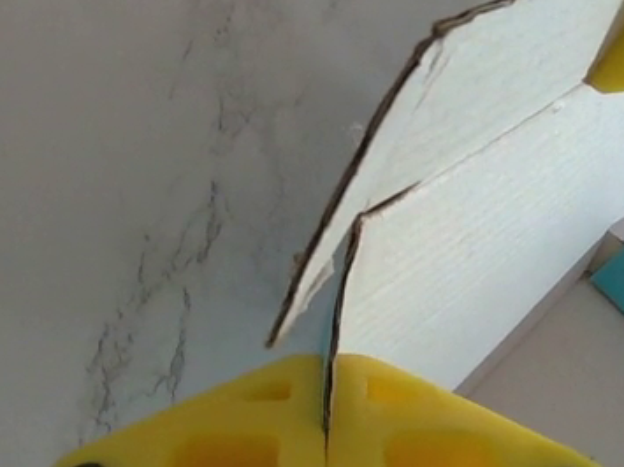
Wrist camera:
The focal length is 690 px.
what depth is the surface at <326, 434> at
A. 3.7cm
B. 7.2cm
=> B.
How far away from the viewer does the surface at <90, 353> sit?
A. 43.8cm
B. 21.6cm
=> B.
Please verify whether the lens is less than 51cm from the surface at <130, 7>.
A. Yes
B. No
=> A.
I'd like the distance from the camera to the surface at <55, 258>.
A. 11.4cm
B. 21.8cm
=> B.
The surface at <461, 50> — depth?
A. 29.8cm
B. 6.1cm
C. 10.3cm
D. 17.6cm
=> B.
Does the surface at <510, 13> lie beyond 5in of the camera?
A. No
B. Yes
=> A.
